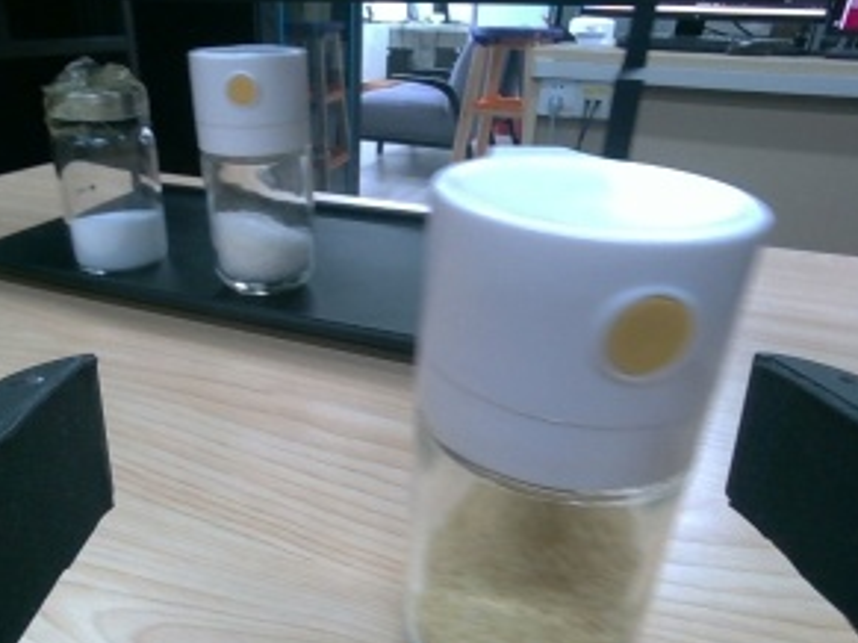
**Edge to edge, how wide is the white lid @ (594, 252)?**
Close to 5.2 cm.

